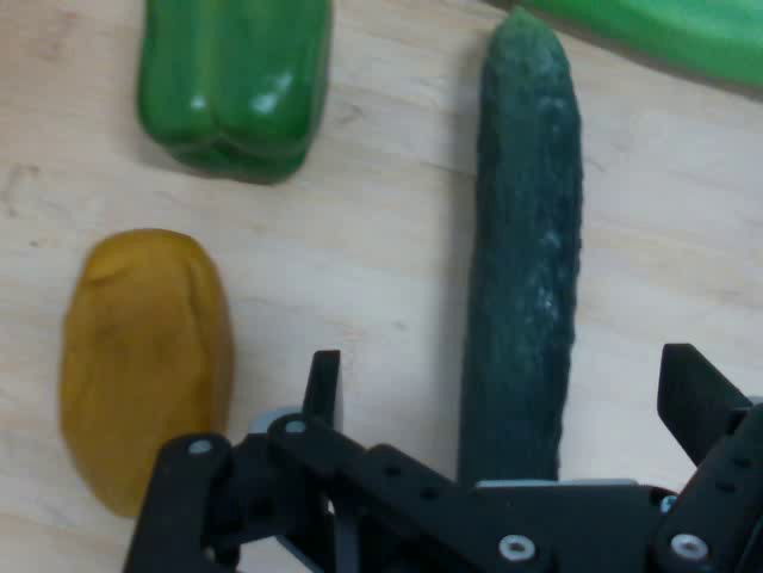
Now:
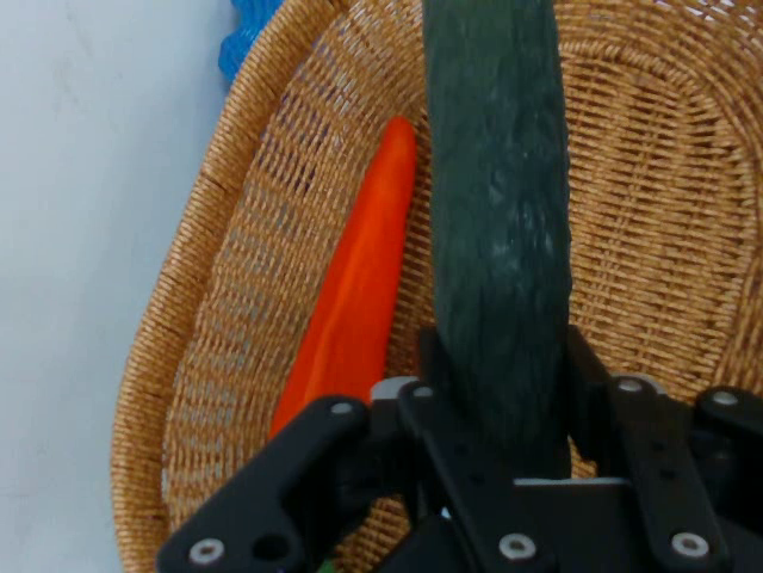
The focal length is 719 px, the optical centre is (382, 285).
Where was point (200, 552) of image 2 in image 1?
on the gripper
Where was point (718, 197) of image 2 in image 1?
out of view
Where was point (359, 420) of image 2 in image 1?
on the gripper
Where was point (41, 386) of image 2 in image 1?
out of view
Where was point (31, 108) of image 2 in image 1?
out of view
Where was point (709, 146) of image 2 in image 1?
out of view
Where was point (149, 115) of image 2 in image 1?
out of view
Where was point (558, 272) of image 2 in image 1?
moved
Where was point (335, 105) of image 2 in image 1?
out of view
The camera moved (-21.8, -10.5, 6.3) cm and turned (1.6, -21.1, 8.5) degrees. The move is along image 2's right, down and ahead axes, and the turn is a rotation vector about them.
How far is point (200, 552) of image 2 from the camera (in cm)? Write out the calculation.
Match in image 1: it moves with the camera, so can't triangulate
Depth ≈ 10.4 cm
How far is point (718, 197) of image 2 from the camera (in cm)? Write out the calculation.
Match in image 1: out of view, so can't triangulate
Depth ≈ 30.8 cm
